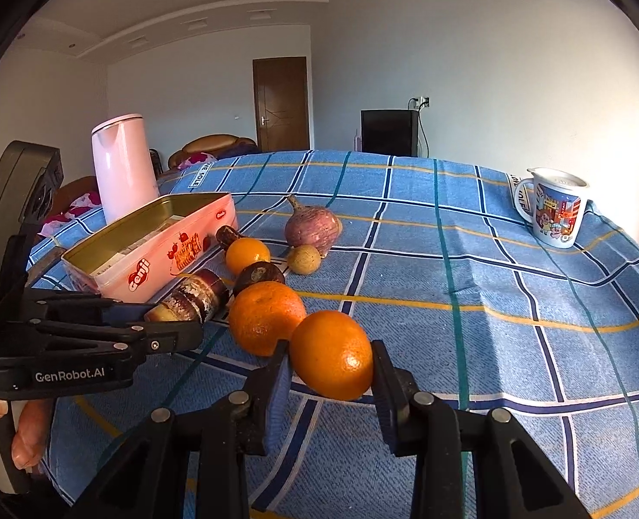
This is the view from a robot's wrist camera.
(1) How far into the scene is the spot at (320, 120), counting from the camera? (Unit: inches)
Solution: 147.4
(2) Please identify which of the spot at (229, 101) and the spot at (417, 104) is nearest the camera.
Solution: spot at (417, 104)
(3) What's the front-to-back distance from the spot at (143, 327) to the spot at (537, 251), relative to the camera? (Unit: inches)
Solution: 5.2
